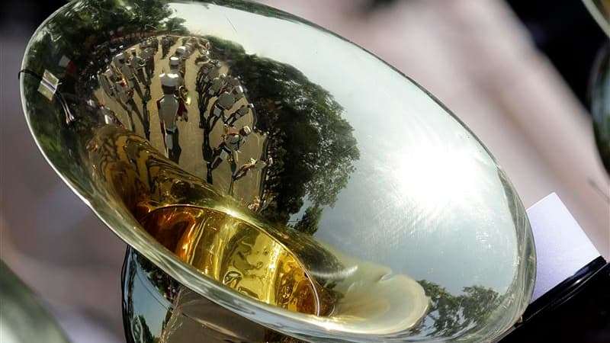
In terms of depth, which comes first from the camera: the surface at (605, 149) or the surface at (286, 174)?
surface at (286, 174)
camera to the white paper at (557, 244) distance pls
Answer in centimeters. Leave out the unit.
98.6
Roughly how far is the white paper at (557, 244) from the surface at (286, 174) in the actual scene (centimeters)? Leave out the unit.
25.5
